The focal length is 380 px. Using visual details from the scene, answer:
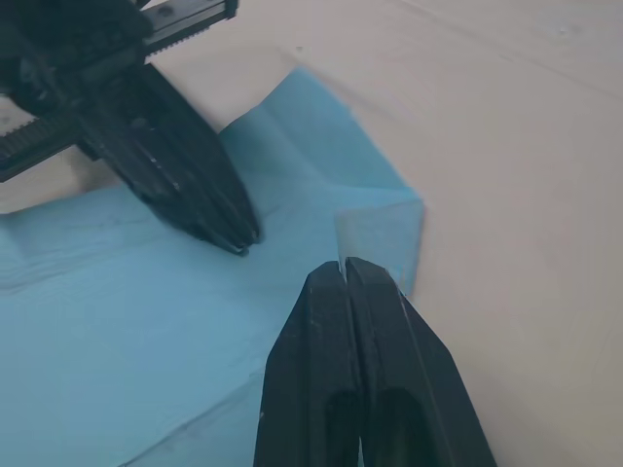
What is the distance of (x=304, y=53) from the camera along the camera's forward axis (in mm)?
246

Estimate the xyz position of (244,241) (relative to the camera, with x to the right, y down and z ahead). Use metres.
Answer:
(-0.022, 0.003, 0.125)

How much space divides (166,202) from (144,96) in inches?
1.55

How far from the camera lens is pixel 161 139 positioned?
0.413ft

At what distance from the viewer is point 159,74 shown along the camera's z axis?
13.4 cm

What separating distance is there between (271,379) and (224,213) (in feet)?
0.24

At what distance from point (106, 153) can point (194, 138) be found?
0.03 metres

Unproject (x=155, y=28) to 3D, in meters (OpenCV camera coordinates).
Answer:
(-0.054, -0.070, 0.130)

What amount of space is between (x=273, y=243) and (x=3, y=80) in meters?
0.11

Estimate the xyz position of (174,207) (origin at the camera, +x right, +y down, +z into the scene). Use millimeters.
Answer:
(-44, -8, 122)

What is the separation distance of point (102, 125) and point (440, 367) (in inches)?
4.70

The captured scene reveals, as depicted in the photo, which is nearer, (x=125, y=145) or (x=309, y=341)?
(x=309, y=341)

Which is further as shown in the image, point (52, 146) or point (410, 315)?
point (52, 146)

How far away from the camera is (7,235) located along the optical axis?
14.0 centimetres

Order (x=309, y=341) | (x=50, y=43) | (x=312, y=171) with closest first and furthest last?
(x=309, y=341) < (x=50, y=43) < (x=312, y=171)

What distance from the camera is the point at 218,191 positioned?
4.92 inches

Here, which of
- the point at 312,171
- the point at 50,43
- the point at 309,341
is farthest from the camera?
the point at 312,171

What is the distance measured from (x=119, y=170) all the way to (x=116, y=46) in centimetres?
3.9

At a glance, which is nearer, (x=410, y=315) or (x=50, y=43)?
(x=410, y=315)

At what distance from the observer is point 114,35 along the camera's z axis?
4.65 inches

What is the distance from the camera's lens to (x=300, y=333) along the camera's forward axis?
6.8cm

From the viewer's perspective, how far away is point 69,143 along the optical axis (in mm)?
138

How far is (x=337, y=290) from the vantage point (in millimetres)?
74
